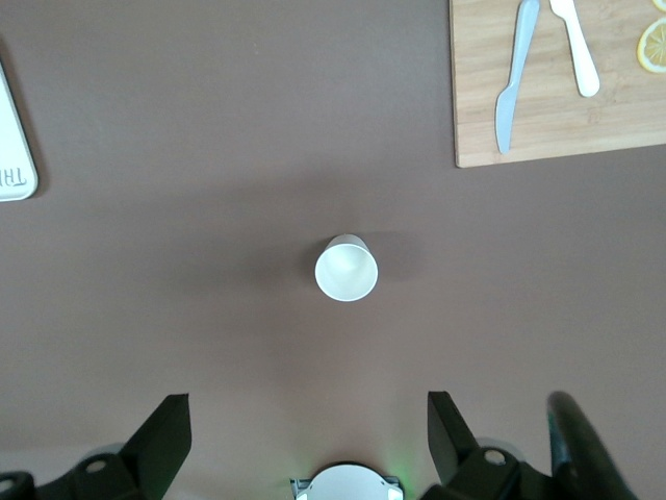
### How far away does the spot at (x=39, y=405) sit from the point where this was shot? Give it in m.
The spot at (x=39, y=405) sits about 0.672 m away.

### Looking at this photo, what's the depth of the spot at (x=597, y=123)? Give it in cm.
Close to 49.9 cm.

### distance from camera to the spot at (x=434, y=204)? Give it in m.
The depth is 0.548 m.

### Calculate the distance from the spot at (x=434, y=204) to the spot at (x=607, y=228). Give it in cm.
The distance is about 24.1 cm.

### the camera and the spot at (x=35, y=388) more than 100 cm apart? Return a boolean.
False

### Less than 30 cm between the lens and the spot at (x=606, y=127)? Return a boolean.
False

